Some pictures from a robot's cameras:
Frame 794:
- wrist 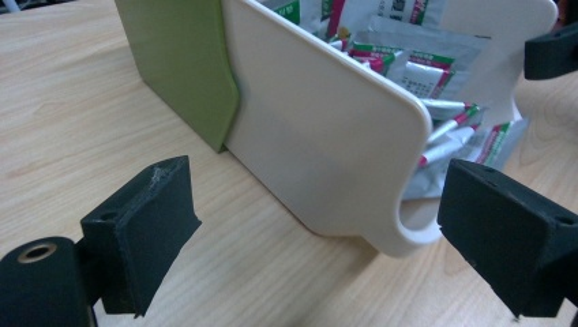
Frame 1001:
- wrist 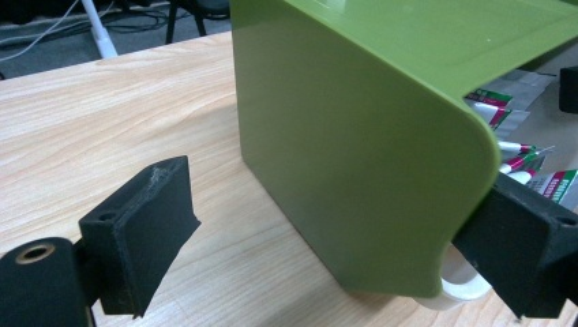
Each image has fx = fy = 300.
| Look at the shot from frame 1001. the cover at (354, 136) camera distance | 105mm |
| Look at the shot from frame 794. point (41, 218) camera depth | 171mm |
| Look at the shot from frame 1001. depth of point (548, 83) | 155mm |
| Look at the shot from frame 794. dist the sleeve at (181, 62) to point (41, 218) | 123mm |
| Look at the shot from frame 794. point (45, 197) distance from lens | 180mm |
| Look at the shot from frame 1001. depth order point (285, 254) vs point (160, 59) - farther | Point (160, 59) |
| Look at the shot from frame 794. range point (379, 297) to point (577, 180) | 190mm |
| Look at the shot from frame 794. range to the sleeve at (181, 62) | 177mm |
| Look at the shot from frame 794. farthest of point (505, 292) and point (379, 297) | Point (379, 297) |
